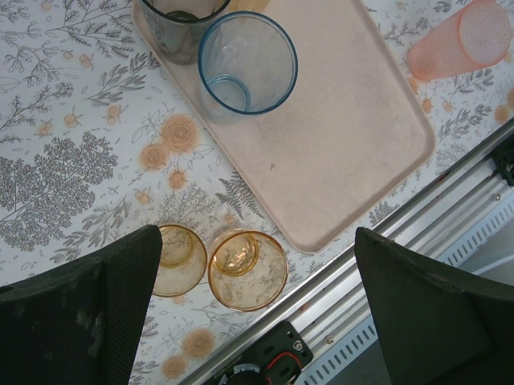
If you push the flowery table cover at (91,108) toward the centre of the photo, on which side of it are you, left or right? Format: JSON
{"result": "left"}
To centre the flowery table cover at (91,108) in the shot, which way should the camera pan, right or left? Format: JSON
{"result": "left"}
